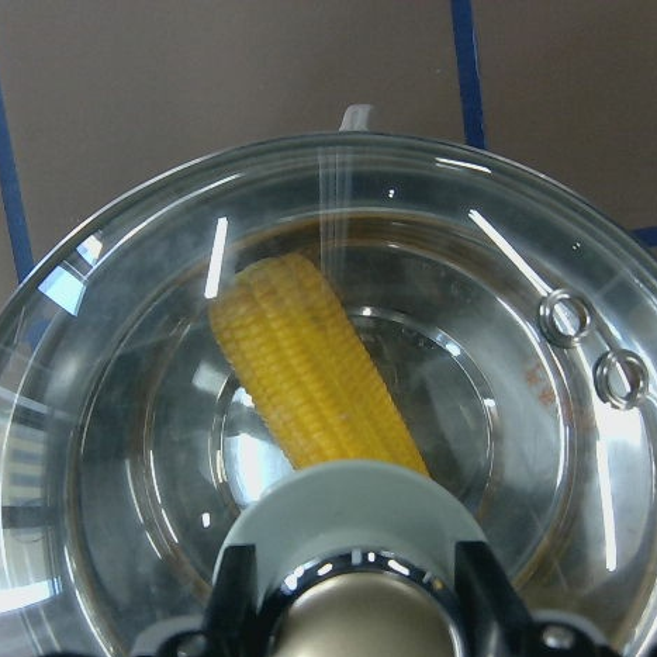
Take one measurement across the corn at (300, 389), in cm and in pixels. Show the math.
Actual size ≈ 4.9 cm
Endpoints: (260, 412), (367, 353)
Apparent size = √((367 − 260)² + (412 − 353)²) = 122 px
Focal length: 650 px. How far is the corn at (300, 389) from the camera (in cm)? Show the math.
Depth = focal length × actual size ÷ apparent size = 650 × 4.9 ÷ 122 = 26.1 cm
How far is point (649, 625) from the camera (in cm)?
20.8
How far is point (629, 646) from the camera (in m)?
0.208
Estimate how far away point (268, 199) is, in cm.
21.3
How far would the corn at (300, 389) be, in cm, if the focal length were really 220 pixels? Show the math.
Depth = focal length × actual size ÷ apparent size = 220 × 4.9 ÷ 122 = 8.8 cm
